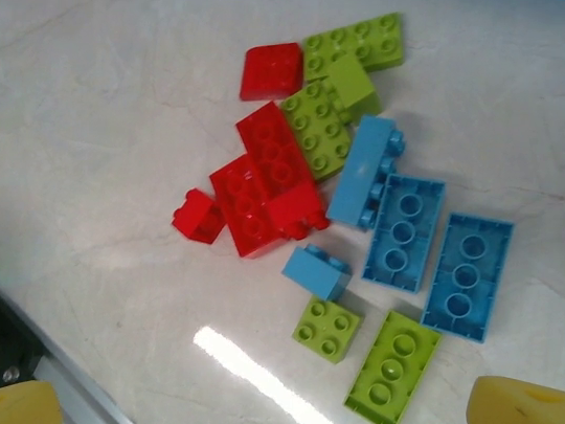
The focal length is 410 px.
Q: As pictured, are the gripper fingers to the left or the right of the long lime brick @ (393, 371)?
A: Left.
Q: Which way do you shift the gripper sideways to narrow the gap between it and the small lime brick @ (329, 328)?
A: Right.
